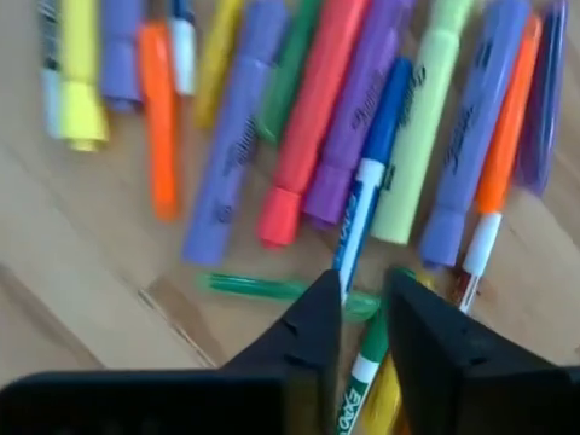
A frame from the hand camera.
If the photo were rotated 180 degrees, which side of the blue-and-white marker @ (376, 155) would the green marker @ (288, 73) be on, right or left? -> Right.
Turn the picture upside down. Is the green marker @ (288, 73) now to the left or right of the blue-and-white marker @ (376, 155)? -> Right.
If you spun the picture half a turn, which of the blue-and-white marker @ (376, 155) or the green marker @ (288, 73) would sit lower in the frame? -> The green marker.
